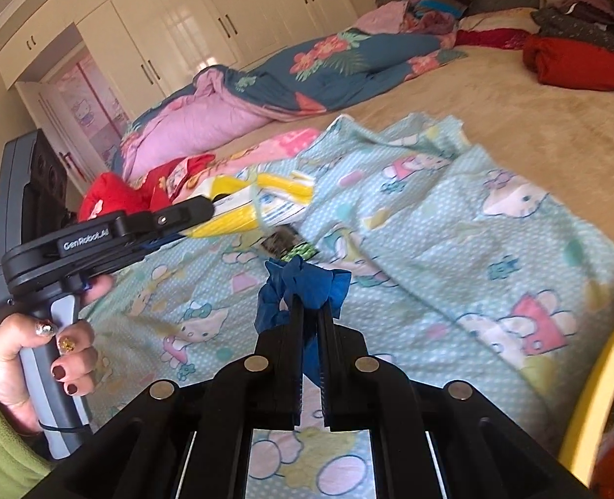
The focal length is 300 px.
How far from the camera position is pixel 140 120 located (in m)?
1.10

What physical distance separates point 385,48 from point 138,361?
0.98 metres

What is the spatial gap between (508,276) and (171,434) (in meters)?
0.23

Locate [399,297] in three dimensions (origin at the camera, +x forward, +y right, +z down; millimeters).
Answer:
(251, 80, 42)

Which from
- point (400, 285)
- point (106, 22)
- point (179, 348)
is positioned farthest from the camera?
point (106, 22)

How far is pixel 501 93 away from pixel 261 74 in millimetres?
876

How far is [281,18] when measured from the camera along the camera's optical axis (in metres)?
2.17

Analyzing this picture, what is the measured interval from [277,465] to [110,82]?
9.899 feet

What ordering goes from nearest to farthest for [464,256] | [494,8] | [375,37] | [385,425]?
[385,425], [464,256], [375,37], [494,8]

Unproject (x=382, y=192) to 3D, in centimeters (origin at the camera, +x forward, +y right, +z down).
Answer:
(35.4, 9.2, -6.8)

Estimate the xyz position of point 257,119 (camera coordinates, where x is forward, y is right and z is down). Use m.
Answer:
(1.030, -0.183, -0.476)

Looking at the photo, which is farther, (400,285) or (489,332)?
(400,285)

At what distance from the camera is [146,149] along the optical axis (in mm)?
1085

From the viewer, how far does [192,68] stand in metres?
2.20

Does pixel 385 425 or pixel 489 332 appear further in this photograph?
pixel 489 332

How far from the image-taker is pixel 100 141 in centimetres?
289.2

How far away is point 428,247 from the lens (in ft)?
0.88

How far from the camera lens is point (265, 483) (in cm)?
16.9

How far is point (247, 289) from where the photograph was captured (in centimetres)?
35.1

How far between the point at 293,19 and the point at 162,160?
2.11m

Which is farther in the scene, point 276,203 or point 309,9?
point 309,9

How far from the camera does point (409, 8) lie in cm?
105.1

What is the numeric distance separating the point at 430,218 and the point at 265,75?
3.231ft
